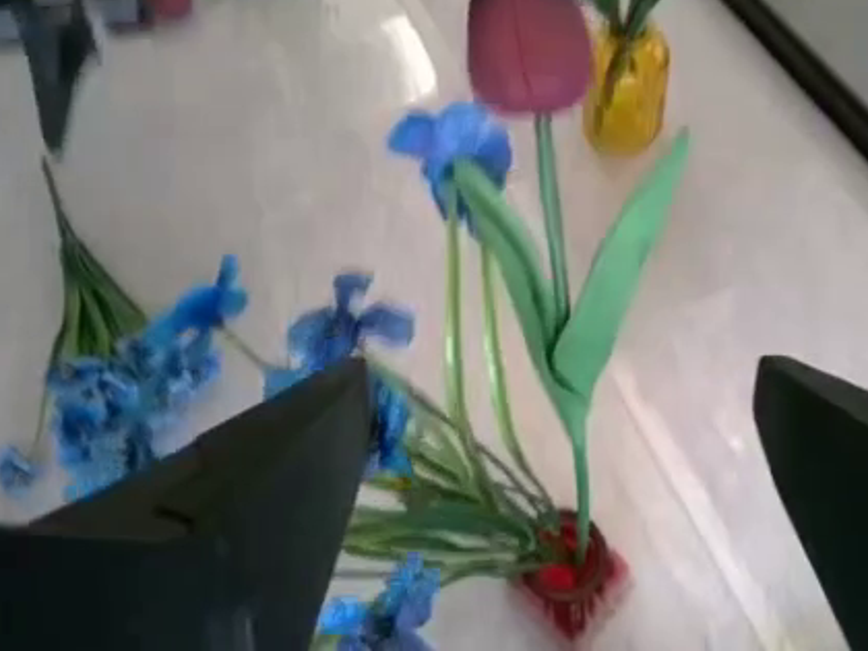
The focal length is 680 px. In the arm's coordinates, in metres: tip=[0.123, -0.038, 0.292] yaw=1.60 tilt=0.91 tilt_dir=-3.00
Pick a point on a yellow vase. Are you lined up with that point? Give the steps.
Yellow vase: at (623, 102)
Going straight down, the gripper lands at: (602, 605)
Offset right in the picture ≈ 0.037 m
Offset up in the picture ≈ 0.318 m
Picture right, in the arm's axes = (cos(yaw), sin(yaw)) = (cos(1.60), sin(1.60)) = (-0.029, 1.000)
Picture up, in the arm's axes = (-sin(yaw), cos(yaw)) = (-1.000, -0.029)
Move = offset right × picture right + offset up × picture up = 0.037 × (-0.029, 1.000) + 0.318 × (-1.000, -0.029) = (-0.319, 0.028) m
New position = tip + move = (0.123, -0.038) + (-0.319, 0.028) = (-0.196, -0.010) m
Distance to move = √((-0.319)² + 0.028²) = 0.320 m
Lined up (within 0.02 m)? 0.320 ≥ 0.02, so no
